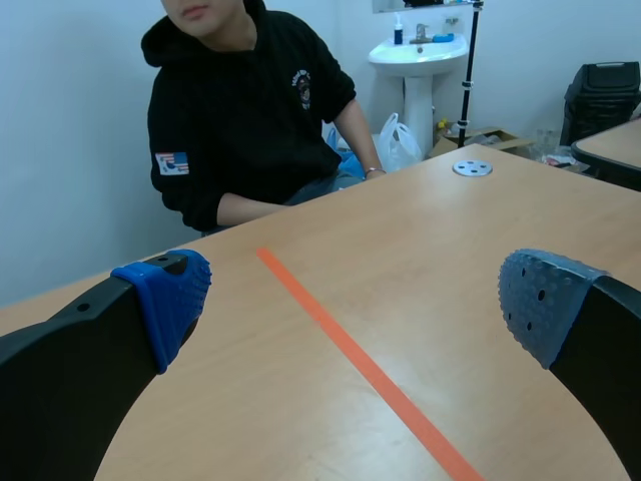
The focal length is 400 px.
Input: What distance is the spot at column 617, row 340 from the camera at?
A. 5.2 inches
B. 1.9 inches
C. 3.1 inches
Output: C
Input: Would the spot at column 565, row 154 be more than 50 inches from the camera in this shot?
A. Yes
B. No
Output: A
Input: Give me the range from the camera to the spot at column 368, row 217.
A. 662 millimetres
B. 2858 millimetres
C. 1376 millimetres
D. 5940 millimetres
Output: A
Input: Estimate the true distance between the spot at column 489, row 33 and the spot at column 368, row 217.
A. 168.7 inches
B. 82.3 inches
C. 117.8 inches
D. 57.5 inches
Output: B
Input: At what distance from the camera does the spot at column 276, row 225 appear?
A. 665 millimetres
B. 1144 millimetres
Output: A
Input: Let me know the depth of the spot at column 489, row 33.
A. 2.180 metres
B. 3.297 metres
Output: A
